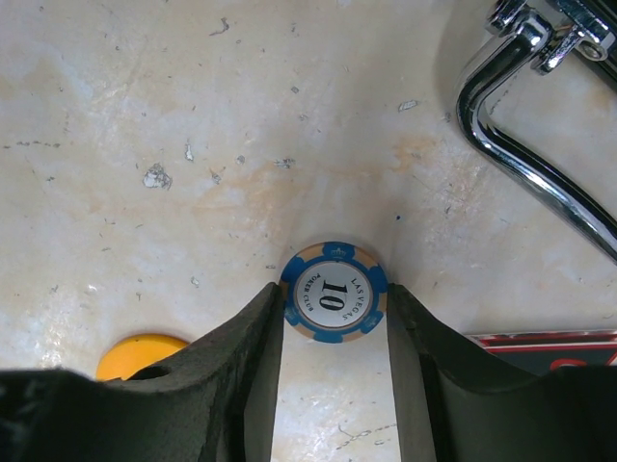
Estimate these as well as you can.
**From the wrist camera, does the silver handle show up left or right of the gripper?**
Right.

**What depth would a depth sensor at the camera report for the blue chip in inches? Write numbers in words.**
Six inches.

